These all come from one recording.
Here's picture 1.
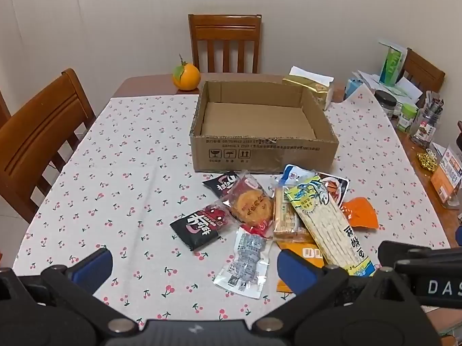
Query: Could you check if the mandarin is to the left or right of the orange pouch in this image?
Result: Left.
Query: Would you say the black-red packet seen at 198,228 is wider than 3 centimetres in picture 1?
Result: Yep.
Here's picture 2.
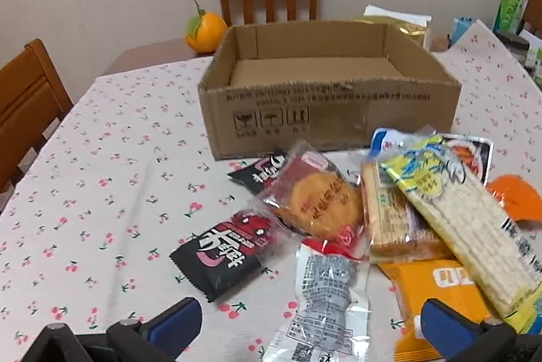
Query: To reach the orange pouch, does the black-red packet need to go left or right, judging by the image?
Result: Right.
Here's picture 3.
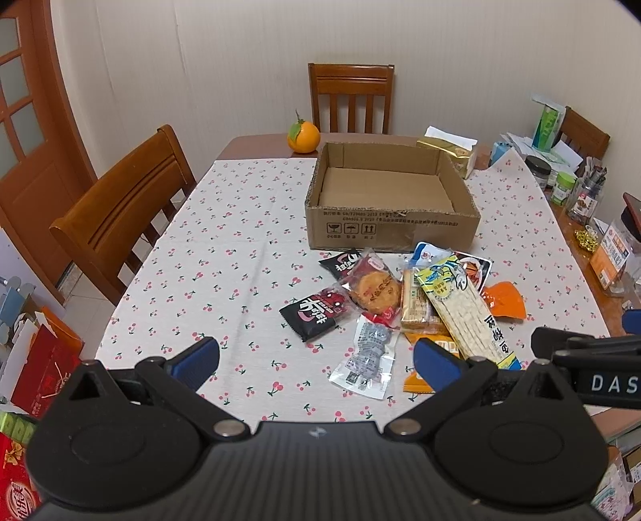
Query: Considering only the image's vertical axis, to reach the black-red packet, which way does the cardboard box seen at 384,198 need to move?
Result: Down.
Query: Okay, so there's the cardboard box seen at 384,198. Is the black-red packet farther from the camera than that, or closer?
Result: Closer.
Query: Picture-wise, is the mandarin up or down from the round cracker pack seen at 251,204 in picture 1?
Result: Up.
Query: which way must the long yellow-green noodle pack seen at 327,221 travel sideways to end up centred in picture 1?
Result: Left.
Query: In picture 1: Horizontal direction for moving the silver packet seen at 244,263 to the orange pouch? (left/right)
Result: Right.
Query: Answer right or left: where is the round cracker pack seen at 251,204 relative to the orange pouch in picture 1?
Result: Left.
